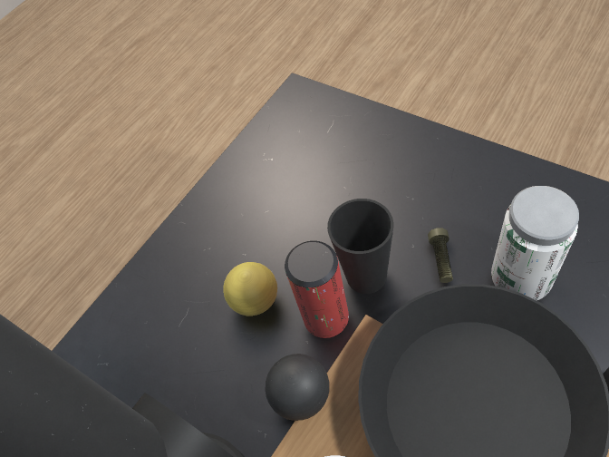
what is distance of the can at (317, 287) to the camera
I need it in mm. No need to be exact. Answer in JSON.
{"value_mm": 549}
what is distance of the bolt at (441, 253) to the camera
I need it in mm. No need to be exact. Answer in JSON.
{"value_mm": 671}
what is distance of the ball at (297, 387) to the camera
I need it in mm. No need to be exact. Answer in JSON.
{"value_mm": 560}
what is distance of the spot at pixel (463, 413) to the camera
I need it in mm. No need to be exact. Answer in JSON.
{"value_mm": 579}
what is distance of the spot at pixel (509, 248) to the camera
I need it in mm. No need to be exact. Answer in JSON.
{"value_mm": 573}
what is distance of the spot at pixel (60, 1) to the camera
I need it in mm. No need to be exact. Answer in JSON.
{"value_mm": 2520}
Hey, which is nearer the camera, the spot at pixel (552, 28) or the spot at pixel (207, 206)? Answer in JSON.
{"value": "spot at pixel (207, 206)"}
